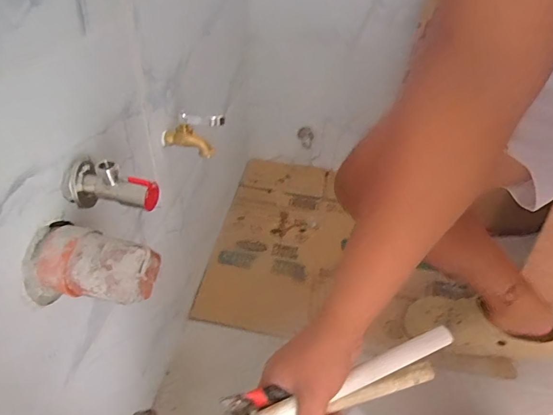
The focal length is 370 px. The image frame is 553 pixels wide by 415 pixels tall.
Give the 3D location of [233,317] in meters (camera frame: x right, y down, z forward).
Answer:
(-0.094, 0.237, 0.806)

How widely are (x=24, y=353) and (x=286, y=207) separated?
0.695 metres

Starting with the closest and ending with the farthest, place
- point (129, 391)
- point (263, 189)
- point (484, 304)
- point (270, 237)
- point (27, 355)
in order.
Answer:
1. point (27, 355)
2. point (129, 391)
3. point (484, 304)
4. point (270, 237)
5. point (263, 189)

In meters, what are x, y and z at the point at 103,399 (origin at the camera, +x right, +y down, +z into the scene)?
(-0.272, 0.302, 0.588)

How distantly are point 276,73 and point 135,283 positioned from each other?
834 millimetres

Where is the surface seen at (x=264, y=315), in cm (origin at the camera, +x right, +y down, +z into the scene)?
(-2.6, 23.5, 81.4)

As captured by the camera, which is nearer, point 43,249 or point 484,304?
point 43,249

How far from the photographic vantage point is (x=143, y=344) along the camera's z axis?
648 millimetres

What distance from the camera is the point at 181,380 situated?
693mm

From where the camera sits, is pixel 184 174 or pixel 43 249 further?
pixel 184 174

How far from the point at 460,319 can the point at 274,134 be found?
0.706m

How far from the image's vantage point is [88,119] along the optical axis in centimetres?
36.2

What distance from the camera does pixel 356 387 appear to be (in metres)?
0.379

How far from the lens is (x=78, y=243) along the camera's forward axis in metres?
0.327

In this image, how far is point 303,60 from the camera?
39.76 inches

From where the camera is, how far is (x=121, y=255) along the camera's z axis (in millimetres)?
324

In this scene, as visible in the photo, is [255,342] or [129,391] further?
[255,342]

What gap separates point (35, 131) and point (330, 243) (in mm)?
762

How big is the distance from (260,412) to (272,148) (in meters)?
0.901

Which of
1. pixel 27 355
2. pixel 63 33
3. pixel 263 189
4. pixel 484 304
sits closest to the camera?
pixel 63 33

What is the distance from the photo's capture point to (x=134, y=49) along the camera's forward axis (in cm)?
41.5

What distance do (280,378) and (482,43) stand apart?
1.073 ft

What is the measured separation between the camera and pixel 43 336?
0.556 m
